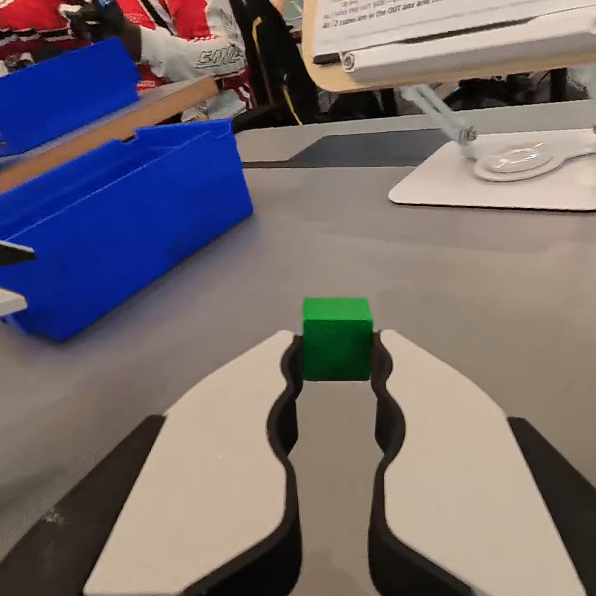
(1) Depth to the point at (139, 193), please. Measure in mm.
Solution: 487 mm
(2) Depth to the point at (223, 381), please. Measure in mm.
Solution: 104 mm
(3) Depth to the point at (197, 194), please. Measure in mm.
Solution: 536 mm
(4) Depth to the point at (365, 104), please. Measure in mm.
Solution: 2899 mm
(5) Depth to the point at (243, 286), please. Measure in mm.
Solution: 451 mm
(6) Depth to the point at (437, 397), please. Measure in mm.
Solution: 96 mm
